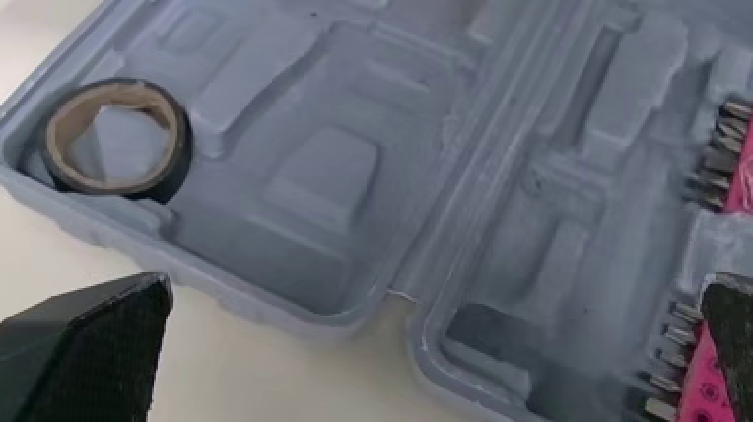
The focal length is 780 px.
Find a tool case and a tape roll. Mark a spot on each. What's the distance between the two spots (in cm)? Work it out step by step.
Tool case: at (474, 142), depth: about 22.8 cm
Tape roll: at (144, 97), depth: about 23.1 cm
Offset in the image plane: about 9.9 cm
Depth offset = 23.1 - 22.8 = 0.3 cm
Straight-line distance = sqrt(offset in the image plane^2 + depth offset^2) = sqrt(9.9^2 + 0.3^2) = 9.9 cm
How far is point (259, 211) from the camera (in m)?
0.220
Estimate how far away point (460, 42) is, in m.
0.259
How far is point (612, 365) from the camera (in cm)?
20.5
